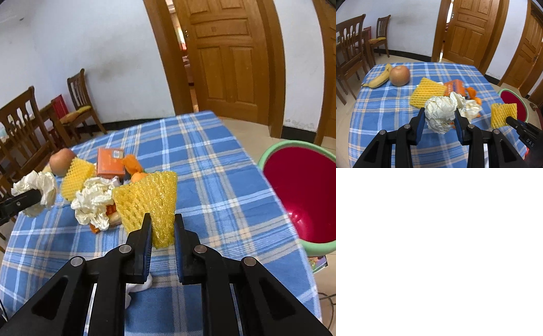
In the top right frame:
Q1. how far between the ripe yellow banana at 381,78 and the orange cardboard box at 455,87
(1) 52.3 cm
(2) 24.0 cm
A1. (2)

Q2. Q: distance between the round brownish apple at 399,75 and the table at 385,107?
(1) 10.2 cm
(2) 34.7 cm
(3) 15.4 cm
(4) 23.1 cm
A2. (1)

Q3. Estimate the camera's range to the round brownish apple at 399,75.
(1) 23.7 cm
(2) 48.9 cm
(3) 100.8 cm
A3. (1)

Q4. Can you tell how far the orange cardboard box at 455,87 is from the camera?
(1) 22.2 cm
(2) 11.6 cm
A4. (1)

